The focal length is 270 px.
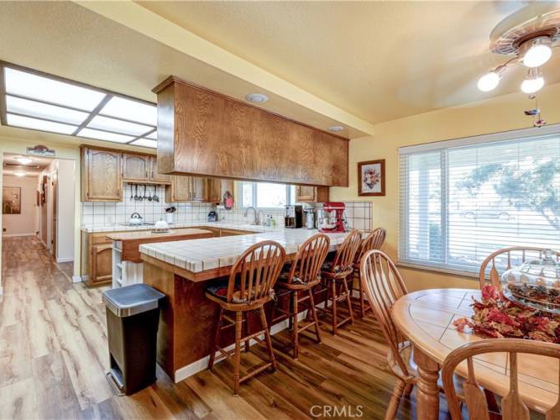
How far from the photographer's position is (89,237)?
394cm

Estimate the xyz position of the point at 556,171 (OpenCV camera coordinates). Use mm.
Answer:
(2302, -319, 2351)

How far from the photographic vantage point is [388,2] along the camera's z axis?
1.38 m

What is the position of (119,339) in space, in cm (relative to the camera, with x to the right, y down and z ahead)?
(-105, 85, 176)

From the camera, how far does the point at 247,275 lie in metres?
2.03

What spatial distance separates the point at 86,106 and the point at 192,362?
2.35 m

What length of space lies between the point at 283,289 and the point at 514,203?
223 centimetres

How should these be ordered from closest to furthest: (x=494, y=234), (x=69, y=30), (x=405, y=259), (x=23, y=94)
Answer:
(x=69, y=30), (x=23, y=94), (x=494, y=234), (x=405, y=259)

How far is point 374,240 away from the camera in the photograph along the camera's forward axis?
9.76 feet

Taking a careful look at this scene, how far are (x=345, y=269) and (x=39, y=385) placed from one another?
2.52 metres

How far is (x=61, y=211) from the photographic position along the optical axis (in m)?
5.97

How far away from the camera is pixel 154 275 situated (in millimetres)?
2116

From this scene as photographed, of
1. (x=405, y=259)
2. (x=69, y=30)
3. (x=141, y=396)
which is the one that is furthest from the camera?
(x=405, y=259)

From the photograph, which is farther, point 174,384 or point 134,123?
point 134,123

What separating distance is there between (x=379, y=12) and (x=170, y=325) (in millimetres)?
2301

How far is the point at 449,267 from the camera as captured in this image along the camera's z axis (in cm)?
290

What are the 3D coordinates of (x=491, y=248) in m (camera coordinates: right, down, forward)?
(2.01, 0.36, 2.66)

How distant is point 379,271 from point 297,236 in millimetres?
1372

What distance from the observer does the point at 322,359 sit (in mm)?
2192

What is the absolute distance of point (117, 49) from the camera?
153 centimetres

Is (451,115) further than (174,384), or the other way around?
(451,115)

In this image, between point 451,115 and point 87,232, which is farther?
point 87,232

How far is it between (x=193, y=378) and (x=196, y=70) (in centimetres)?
212
